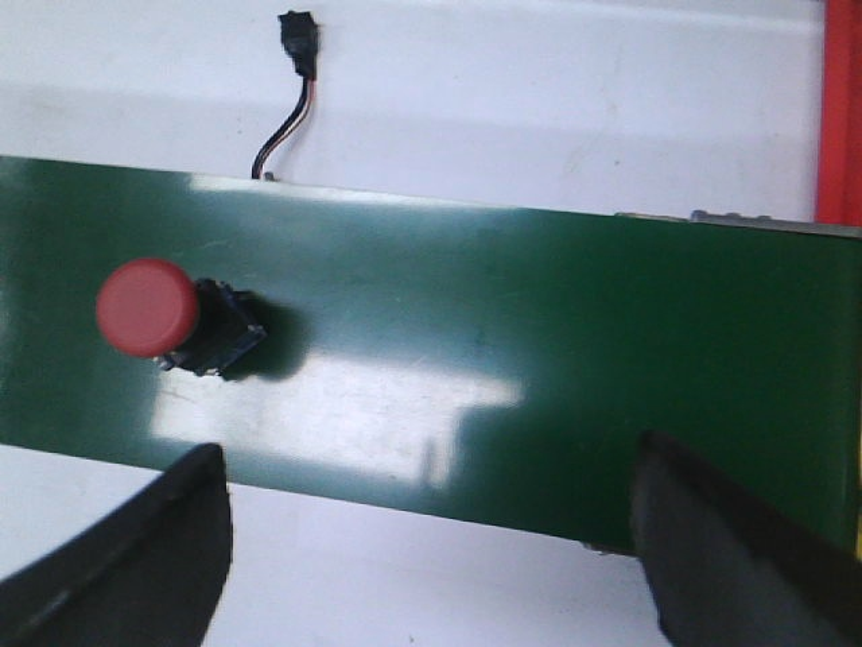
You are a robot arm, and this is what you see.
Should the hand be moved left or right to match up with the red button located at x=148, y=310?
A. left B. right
A
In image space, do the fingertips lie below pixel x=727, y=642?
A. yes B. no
B
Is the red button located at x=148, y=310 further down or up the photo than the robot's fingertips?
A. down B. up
B
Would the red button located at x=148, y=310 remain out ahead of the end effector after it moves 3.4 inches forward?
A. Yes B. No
A
